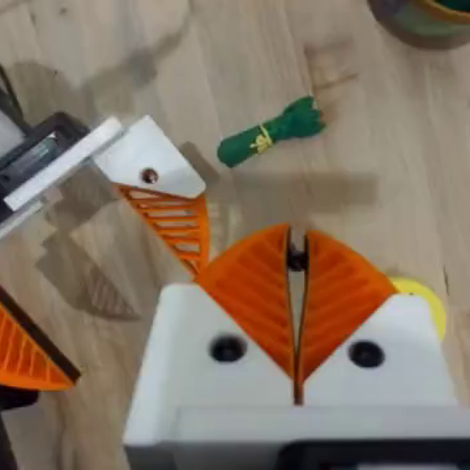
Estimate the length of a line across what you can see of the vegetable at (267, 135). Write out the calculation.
True size ≈ 10.1 cm
Edges: (220, 160), (320, 109)
Size in pixels = sqrt((320 - 220)^2 + (160 - 109)^2) = 112 px
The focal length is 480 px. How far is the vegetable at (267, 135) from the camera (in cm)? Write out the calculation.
Distance from the camera = focal length * true size / size in pixels = 480 * 10.1 / 112 = 43.3 cm
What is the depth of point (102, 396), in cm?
45.2
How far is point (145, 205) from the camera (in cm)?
28.5
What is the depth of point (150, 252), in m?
0.445
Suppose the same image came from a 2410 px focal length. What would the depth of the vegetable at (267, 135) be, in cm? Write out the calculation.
Distance from the camera = focal length * true size / size in pixels = 2410 * 10.1 / 112 = 217.3 cm
